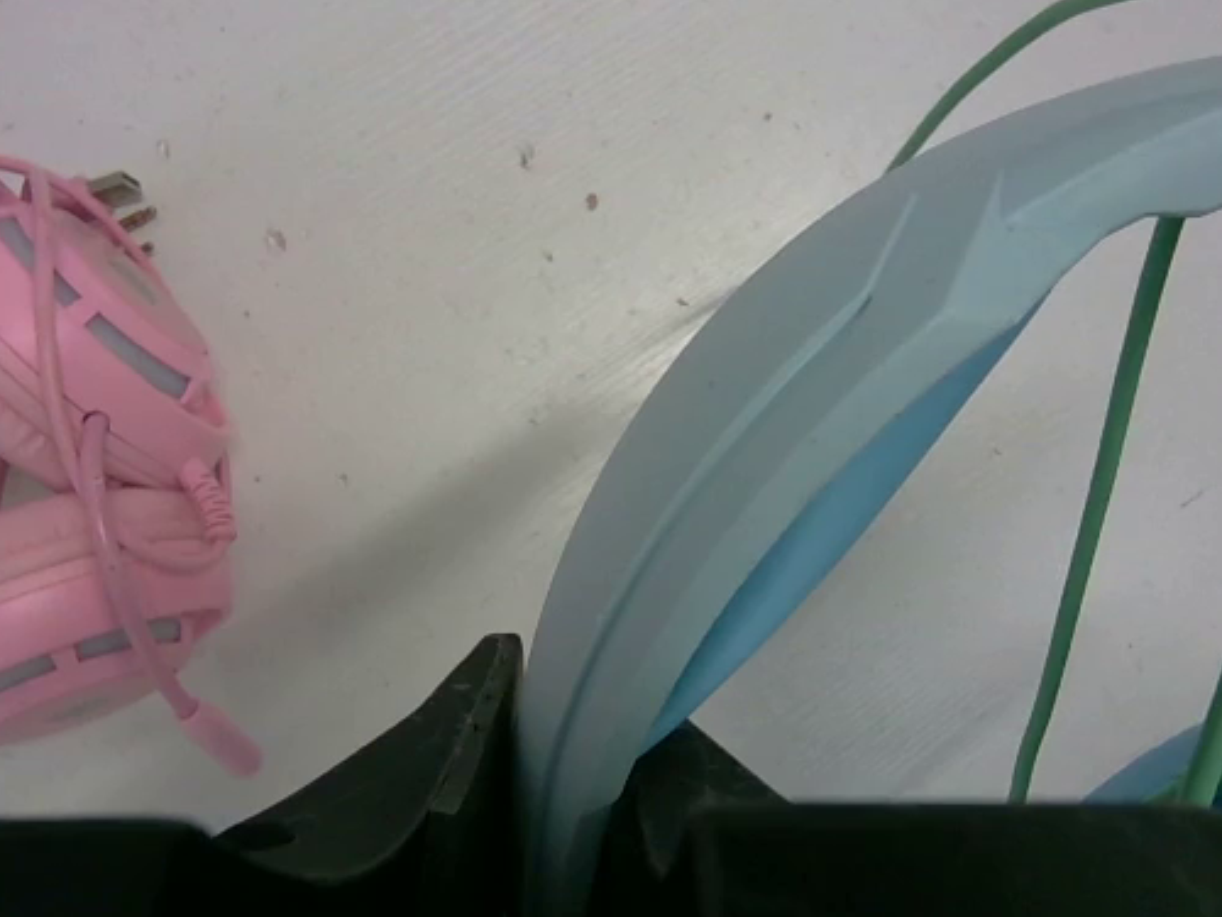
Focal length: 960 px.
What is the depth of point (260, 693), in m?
0.33
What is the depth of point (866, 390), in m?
0.08
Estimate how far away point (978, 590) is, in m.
0.35
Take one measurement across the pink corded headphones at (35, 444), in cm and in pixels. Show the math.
Actual size ≈ 14.9 cm
Opposite edges: (35, 167), (35, 734)
Apparent size = 734 − 167 = 567 px
